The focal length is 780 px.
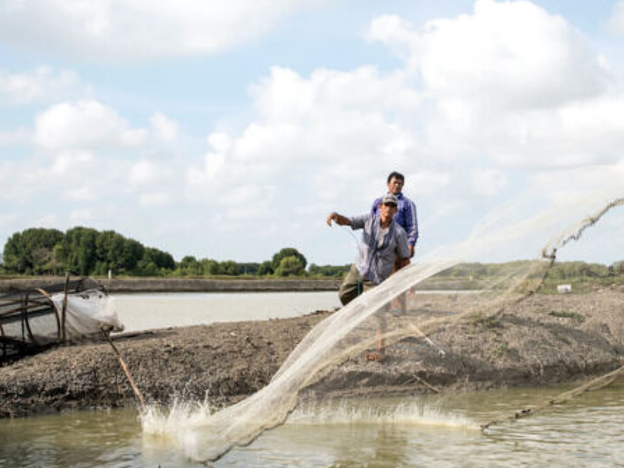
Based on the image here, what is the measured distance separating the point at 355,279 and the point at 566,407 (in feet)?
12.8

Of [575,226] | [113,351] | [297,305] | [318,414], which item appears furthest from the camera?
[297,305]

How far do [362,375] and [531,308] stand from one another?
534cm

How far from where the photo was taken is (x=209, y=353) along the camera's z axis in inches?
554

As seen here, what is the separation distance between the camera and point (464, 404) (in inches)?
486

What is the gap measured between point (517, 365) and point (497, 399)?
1644mm

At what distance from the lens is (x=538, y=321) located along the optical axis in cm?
1590

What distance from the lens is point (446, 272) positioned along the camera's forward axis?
28.9 feet

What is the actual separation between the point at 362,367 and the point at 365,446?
348 centimetres

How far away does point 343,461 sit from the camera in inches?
346

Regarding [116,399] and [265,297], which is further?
[265,297]

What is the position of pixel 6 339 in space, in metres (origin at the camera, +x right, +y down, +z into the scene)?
(-5.39, 1.90, 15.00)

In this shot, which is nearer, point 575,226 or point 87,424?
point 575,226

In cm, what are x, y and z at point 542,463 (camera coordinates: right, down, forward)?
(251, 250, 823)

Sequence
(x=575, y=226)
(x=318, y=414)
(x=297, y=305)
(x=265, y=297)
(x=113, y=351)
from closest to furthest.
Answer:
(x=575, y=226)
(x=318, y=414)
(x=113, y=351)
(x=297, y=305)
(x=265, y=297)

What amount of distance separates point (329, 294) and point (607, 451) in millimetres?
71769

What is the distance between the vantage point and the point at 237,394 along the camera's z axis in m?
13.0

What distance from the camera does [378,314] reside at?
33.6ft

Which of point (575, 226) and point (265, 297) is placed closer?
point (575, 226)

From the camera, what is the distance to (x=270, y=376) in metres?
13.4

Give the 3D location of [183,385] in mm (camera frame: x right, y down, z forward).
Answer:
(-1995, 2431, 12951)

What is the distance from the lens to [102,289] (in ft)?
57.3

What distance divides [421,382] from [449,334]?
4.92 feet
